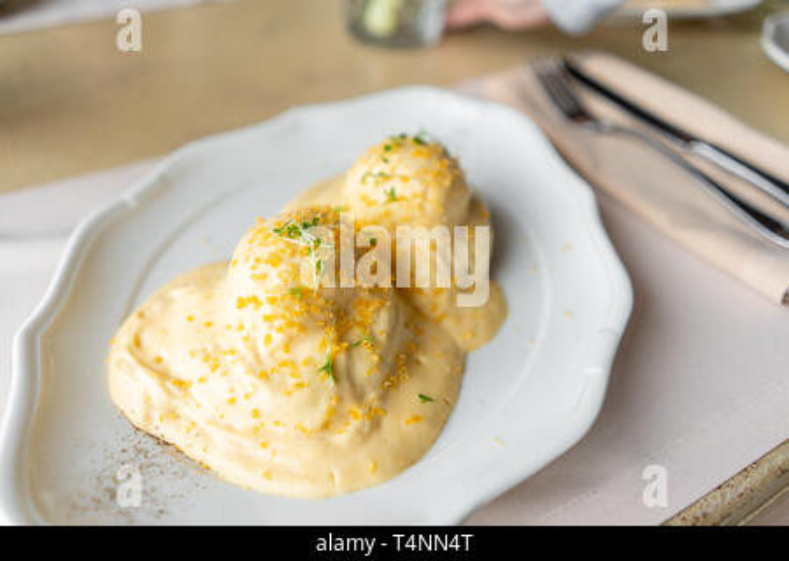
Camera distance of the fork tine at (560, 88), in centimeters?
Estimated at 65.3 centimetres.
